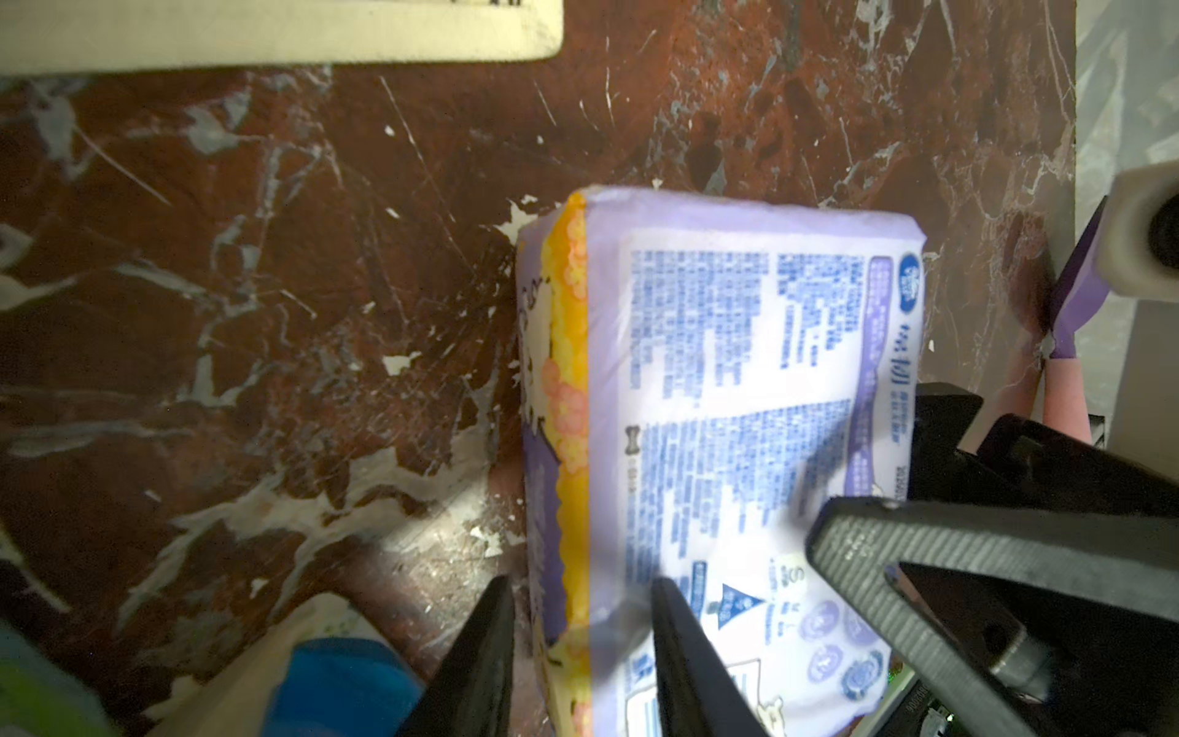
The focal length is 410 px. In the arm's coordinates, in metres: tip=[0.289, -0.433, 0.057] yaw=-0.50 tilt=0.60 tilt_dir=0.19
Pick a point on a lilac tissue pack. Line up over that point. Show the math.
Lilac tissue pack: at (734, 356)
Where the gripper would land: (587, 600)
Error right in the picture ≈ 0.026 m
Error up in the picture ≈ 0.053 m
Picture right, in the arm's axes = (cos(yaw), sin(yaw)) = (cos(-0.50), sin(-0.50)) = (0.878, -0.479)
Picture up, in the arm's axes = (-sin(yaw), cos(yaw)) = (0.479, 0.878)
Move = error right * picture right + error up * picture up = 0.026 * (0.878, -0.479) + 0.053 * (0.479, 0.878) = (0.048, 0.034) m
New position = tip + move = (0.289, -0.433) + (0.048, 0.034) = (0.337, -0.399) m
Length of the move = sqrt(0.048^2 + 0.034^2) = 0.059 m
Lined up before moving (within 0.02 m)? 0.059 >= 0.02, so no
